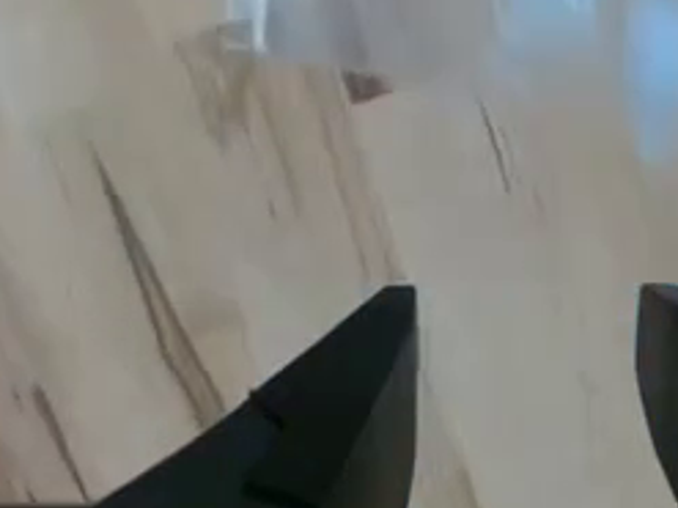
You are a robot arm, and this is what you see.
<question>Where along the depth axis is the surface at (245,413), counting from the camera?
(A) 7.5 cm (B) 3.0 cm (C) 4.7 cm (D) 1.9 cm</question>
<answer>(A) 7.5 cm</answer>
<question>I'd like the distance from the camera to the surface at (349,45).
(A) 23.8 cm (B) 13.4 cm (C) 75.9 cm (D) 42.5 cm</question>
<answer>(A) 23.8 cm</answer>
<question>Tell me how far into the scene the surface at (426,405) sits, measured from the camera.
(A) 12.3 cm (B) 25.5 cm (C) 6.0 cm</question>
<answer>(B) 25.5 cm</answer>
